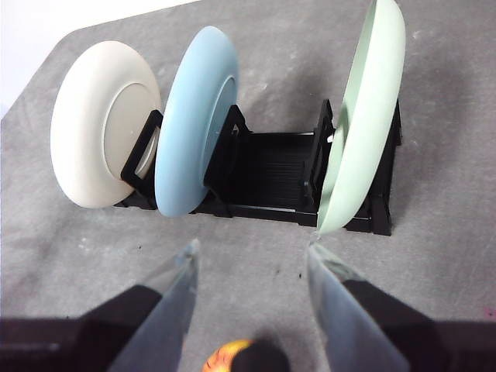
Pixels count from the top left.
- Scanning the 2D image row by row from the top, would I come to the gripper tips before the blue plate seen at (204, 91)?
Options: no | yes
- no
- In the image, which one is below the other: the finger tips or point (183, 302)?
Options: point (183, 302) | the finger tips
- point (183, 302)
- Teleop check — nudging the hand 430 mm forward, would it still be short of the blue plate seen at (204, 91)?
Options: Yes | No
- No
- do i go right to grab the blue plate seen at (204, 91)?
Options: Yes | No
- No
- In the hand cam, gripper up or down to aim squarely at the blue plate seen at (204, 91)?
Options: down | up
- up
